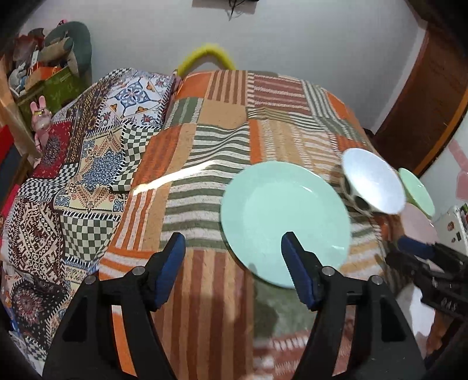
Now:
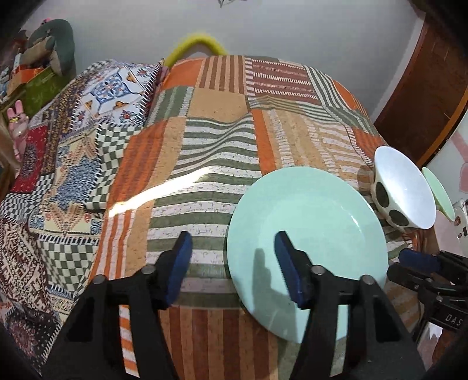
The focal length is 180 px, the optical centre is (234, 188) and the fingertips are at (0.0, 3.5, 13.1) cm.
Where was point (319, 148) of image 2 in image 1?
[300, 150]
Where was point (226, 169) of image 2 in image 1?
[225, 162]
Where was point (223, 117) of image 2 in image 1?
[225, 125]
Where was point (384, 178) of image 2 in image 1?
[348, 171]
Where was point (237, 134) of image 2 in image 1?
[235, 138]
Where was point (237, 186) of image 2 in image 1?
[232, 173]
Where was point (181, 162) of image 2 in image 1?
[192, 157]
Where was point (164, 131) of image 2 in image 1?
[179, 134]
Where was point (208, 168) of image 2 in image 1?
[212, 161]
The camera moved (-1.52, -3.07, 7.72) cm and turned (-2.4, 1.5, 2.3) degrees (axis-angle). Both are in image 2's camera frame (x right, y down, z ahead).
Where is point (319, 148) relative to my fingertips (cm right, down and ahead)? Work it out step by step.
Match in image 1: (300, 150)
Lens distortion: too large to triangulate
Depth by eye ≈ 24.8 cm
Right of the camera ≈ 12.9 cm
Down from the camera ≈ -6.2 cm
Offset = (right, down, depth) - fingertips = (12.9, -6.2, 24.8) - (0.0, 3.5, 13.1) = (12.9, -9.7, 11.7) cm
Between the fingers? no
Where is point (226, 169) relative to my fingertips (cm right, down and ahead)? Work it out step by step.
Match in image 1: (225, 162)
Lens distortion: small
With the camera's turn undone = (225, 162) rotated by (2.4, -1.5, -2.3) degrees = (219, 155)
Disparity in y = 155 - 169 = -14 px
Pixels from centre = 155 - 188 = -33 px
Depth = (focal length × move down - pixels from centre × move ahead) / disparity = (180 × (-3.07) - (-33) × 7.72) / (-14) = (-552.6 - (-254.76)) / (-14) = -297.84 / (-14) = 21.3 cm
Right of the camera = (x - centre x) × depth / focal length = (226 - 234) × 21.3 / 180 = -0.9 cm
Down from the camera = (y - centre y) × depth / focal length = (169 - 188) × 21.3 / 180 = -2.2 cm
Offset = (right, down, depth) - fingertips = (-0.9, -2.2, 21.3) - (0.0, 3.5, 13.1) = (-0.9, -5.7, 8.2) cm
Between the fingers? no
